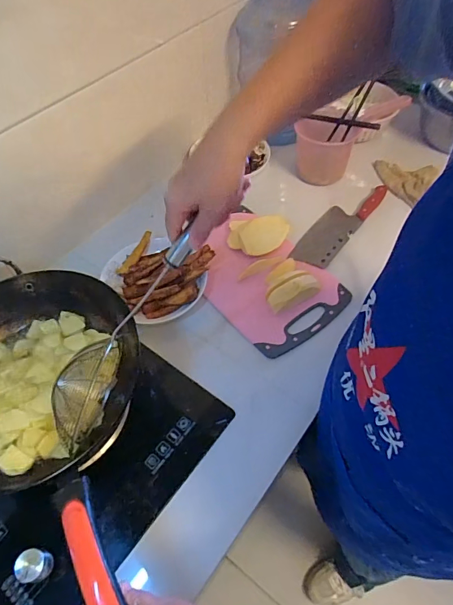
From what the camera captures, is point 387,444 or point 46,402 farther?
point 46,402

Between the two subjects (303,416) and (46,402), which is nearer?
(46,402)

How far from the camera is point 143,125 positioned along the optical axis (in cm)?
85.0

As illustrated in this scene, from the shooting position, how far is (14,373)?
59.7 centimetres

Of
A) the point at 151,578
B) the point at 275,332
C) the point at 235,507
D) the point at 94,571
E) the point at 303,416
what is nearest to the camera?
the point at 94,571

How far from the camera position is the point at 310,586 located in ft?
3.427

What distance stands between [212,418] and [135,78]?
646 millimetres

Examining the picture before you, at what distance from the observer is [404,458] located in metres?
0.320

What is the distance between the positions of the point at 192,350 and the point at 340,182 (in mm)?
560

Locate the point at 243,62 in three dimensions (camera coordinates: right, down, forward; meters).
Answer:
(0.038, -0.553, 0.914)

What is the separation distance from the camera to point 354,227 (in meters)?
0.825

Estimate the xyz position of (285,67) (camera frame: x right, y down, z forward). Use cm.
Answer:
(5.3, -21.2, 35.7)

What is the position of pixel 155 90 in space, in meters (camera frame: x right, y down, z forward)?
(-0.149, -0.444, 0.832)

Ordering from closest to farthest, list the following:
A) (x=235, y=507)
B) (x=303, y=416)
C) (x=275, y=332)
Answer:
(x=235, y=507) → (x=303, y=416) → (x=275, y=332)

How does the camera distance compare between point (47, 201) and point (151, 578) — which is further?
point (47, 201)

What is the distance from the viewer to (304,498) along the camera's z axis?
3.524 feet

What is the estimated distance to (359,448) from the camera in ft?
1.451

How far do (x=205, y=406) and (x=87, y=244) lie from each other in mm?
442

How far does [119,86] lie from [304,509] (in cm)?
110.0

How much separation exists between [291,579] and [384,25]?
1.210 meters

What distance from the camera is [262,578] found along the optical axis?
106.1 cm

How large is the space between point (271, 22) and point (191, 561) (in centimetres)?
96.9

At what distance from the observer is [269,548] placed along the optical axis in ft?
3.530
